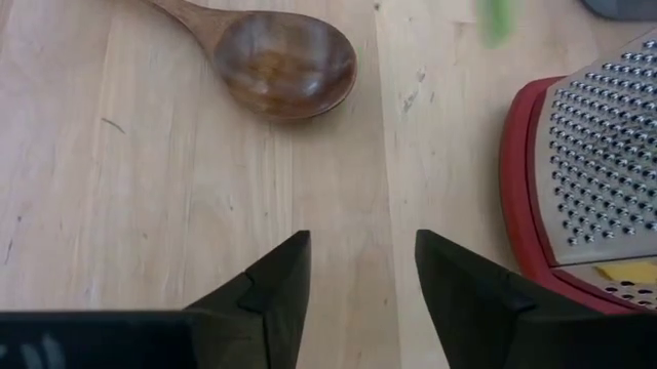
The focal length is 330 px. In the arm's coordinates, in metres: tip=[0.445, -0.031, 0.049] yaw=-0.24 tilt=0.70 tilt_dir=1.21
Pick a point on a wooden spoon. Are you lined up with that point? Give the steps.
Wooden spoon: at (281, 55)
Going straight down, the gripper lands at: (343, 260)
Offset right in the image ≈ -0.032 m
Offset up in the image ≈ 0.089 m
Image right, in the arm's axes = (cos(yaw), sin(yaw)) = (cos(-0.24), sin(-0.24)) = (0.971, -0.238)
Image up, in the arm's axes = (-sin(yaw), cos(yaw)) = (0.238, 0.971)
Move = offset right × image right + offset up × image up = -0.032 × (0.971, -0.238) + 0.089 × (0.238, 0.971) = (-0.010, 0.094) m
Goal = tip + move = (0.445, -0.031) + (-0.010, 0.094) = (0.435, 0.063) m
Length of the move = √((-0.010)² + 0.094²) = 0.095 m
Lined up (within 0.02 m)? 0.095 ≥ 0.02, so no
